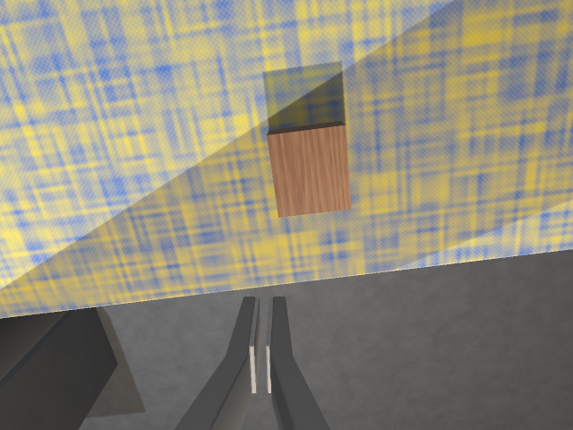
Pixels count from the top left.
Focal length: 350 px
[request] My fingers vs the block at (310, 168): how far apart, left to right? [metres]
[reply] 0.020 metres to the right.
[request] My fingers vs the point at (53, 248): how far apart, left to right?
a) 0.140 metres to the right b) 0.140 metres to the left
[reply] b)
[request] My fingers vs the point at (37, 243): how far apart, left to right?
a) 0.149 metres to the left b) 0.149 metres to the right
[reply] a)
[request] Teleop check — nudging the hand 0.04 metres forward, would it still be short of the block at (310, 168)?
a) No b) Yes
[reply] b)
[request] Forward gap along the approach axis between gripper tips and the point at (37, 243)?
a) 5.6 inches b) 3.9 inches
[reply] b)
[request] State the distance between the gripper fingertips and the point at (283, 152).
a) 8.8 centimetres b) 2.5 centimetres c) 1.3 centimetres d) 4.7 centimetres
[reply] a)
